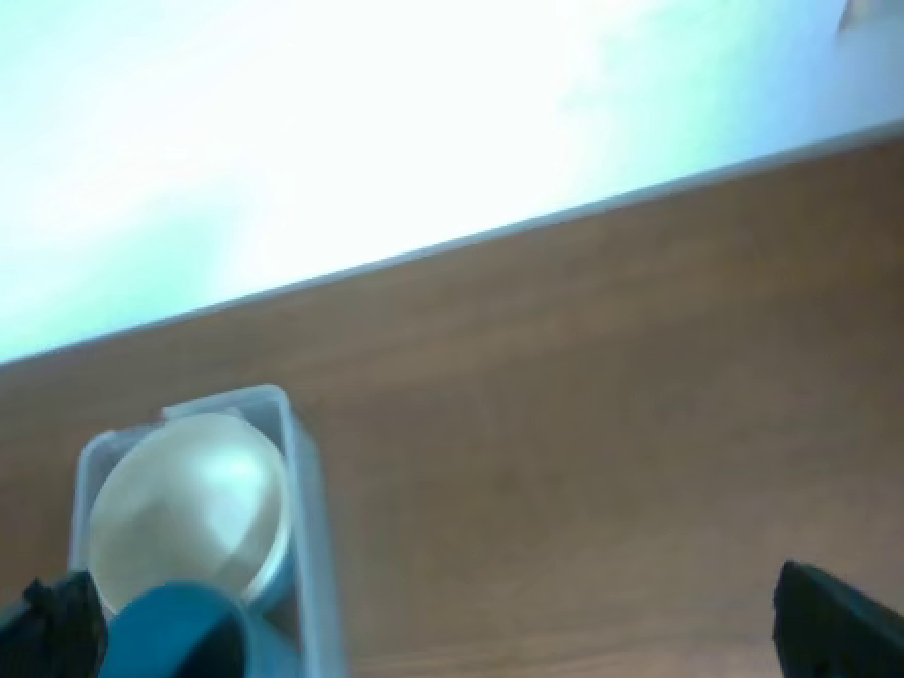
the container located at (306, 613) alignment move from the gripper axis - Left: 7.8 cm, down: 26.5 cm.
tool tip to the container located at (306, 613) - 37.9 cm.
